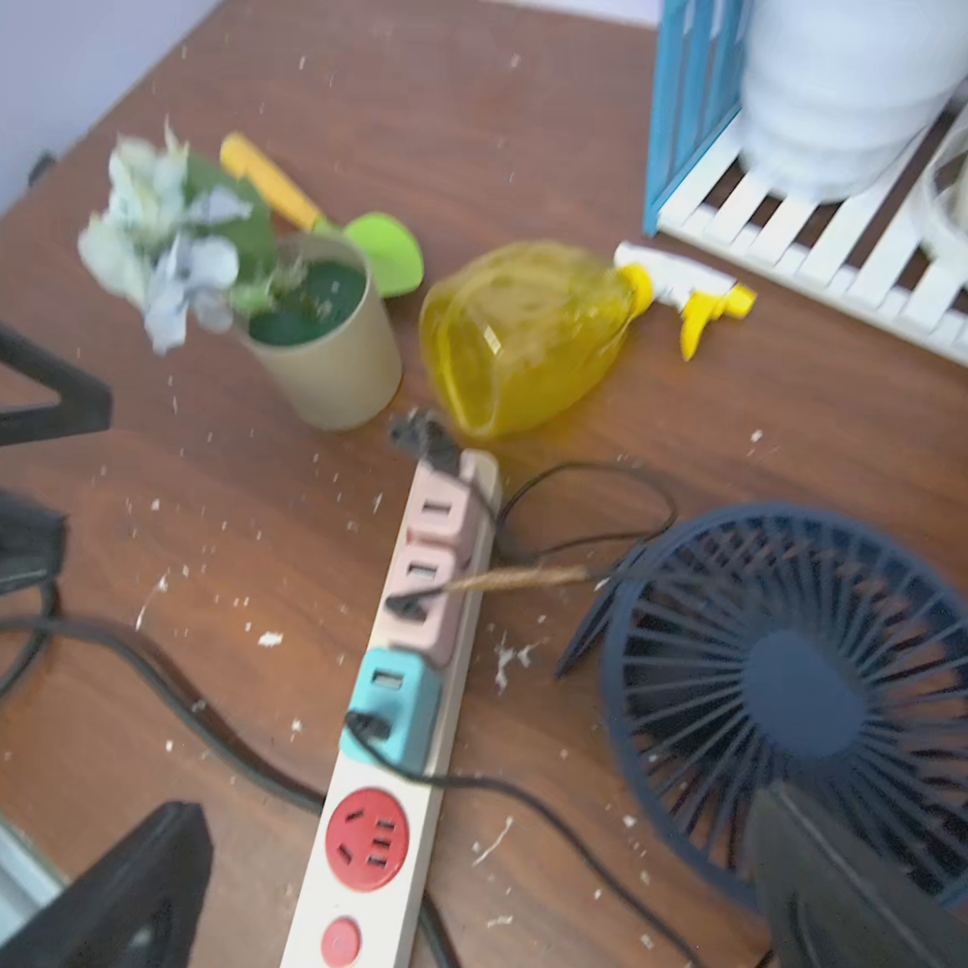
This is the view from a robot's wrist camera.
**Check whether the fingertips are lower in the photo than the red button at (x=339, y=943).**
no

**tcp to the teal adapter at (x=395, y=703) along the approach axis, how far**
approx. 97 millimetres

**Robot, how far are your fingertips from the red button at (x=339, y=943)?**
approx. 176 millimetres

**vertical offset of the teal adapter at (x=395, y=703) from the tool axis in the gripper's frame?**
down: 71 millimetres

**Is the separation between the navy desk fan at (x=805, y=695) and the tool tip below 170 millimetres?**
yes

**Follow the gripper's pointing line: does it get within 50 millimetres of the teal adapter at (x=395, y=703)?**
no

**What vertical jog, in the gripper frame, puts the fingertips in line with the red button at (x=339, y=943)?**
down: 156 millimetres

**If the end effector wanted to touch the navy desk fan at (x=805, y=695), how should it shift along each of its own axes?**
right: 108 millimetres, down: 43 millimetres, forward: 74 millimetres

